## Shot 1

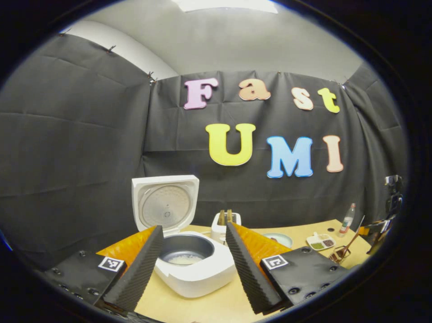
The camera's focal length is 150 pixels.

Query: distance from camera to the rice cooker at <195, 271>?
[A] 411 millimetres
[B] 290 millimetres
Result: B
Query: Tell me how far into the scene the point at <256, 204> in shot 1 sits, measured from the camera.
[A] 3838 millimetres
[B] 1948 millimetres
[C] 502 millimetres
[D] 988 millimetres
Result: D
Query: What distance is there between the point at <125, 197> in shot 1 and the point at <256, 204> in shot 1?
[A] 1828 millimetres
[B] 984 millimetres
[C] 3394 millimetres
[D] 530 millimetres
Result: B
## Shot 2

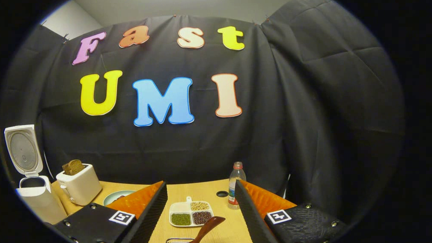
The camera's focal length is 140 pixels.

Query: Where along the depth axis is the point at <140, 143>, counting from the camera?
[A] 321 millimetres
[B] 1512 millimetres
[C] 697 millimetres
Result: C
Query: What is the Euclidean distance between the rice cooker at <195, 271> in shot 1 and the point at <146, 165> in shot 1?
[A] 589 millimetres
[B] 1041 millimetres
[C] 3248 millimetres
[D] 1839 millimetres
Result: B
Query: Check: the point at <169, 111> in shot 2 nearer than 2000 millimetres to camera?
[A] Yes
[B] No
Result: A
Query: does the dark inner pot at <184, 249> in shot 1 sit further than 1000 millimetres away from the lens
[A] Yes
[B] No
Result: B
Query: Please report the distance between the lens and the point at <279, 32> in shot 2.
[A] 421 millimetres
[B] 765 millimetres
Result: B
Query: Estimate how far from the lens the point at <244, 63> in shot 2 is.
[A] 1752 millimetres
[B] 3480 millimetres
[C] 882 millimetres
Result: C
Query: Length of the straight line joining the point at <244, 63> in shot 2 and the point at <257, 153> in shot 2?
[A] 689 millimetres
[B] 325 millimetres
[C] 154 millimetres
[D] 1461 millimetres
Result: A
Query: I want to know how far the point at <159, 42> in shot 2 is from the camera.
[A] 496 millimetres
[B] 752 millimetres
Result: B
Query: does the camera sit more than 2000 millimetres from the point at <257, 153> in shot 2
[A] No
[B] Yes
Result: A
